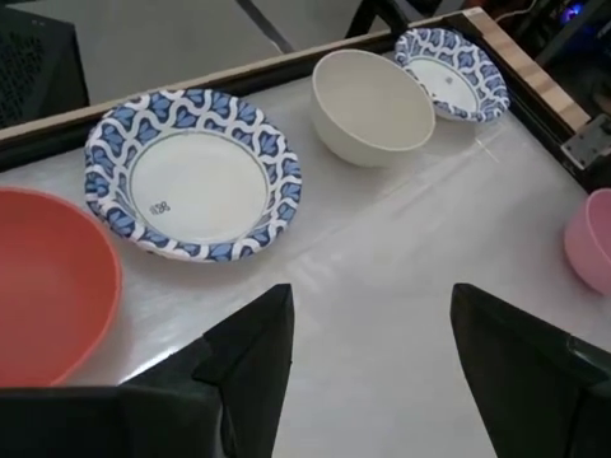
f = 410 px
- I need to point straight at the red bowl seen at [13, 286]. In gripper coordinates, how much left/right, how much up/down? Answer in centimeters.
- It's 25.2 centimeters left and 8.6 centimeters down in the gripper's frame.
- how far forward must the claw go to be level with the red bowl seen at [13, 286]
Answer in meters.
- Roughly 0.176 meters ahead of the tips.
